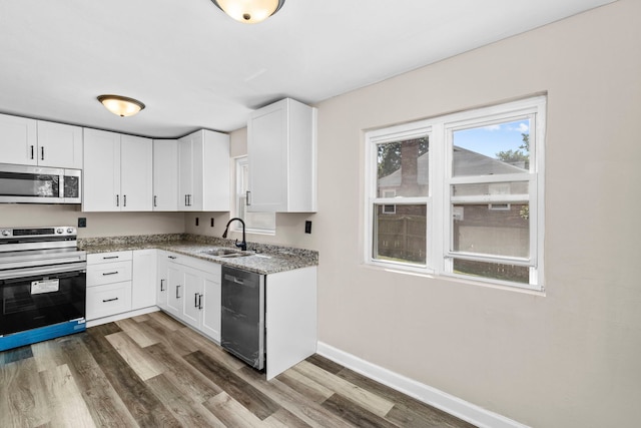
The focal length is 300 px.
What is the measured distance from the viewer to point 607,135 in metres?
1.47

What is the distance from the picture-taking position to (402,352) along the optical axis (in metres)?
2.19

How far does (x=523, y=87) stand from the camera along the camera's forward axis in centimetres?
171

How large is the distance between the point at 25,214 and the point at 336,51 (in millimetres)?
3869

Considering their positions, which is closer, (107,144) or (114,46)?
(114,46)

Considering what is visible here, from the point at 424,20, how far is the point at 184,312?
11.2 feet

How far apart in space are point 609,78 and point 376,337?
6.92ft

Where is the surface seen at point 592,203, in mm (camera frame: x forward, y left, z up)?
(1506, -1383, 51)

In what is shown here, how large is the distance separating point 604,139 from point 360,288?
1758 millimetres

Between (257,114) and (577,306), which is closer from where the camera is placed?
(577,306)

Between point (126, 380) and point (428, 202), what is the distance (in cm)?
267

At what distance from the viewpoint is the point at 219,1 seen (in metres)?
1.33

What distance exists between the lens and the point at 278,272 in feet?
7.79

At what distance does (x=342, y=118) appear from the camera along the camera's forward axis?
8.45 ft

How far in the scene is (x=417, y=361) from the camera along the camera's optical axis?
6.94ft

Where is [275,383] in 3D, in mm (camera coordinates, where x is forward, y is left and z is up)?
(2273, 342, -1300)

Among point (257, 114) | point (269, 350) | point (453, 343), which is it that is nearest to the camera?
point (453, 343)

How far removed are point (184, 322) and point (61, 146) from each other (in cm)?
241

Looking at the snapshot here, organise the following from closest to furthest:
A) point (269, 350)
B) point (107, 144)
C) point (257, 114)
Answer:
point (269, 350)
point (257, 114)
point (107, 144)

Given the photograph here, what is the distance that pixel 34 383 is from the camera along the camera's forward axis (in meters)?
2.24

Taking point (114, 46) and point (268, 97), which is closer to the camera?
point (114, 46)

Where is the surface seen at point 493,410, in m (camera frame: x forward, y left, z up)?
(1.80, -1.05, -1.19)

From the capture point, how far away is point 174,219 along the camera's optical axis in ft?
15.3
